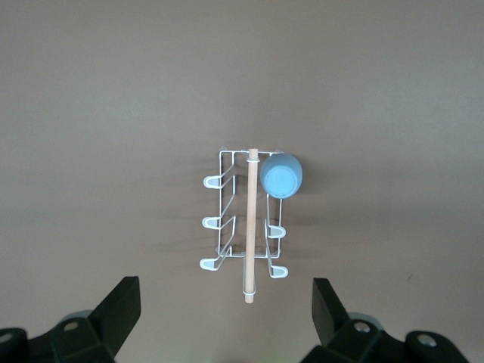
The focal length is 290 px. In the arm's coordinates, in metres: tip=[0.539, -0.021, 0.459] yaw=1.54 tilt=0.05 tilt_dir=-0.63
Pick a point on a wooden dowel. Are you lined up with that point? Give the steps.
Wooden dowel: at (252, 159)
Going straight down, the gripper lands at: (245, 186)
Offset right in the picture ≈ 0.017 m
Offset up in the picture ≈ 0.065 m
Picture right, in the arm's axes = (cos(yaw), sin(yaw)) = (cos(1.54), sin(1.54)) = (0.031, 1.000)
Picture up, in the arm's axes = (-sin(yaw), cos(yaw)) = (-1.000, 0.031)
Move = offset right × picture right + offset up × picture up = 0.017 × (0.031, 1.000) + 0.065 × (-1.000, 0.031) = (-0.064, 0.019) m
New position = tip + move = (0.539, -0.021) + (-0.064, 0.019) = (0.475, -0.002) m
Length of the move = √((-0.064)² + 0.019²) = 0.067 m
Lined up (within 0.02 m)? 0.067 ≥ 0.02, so no
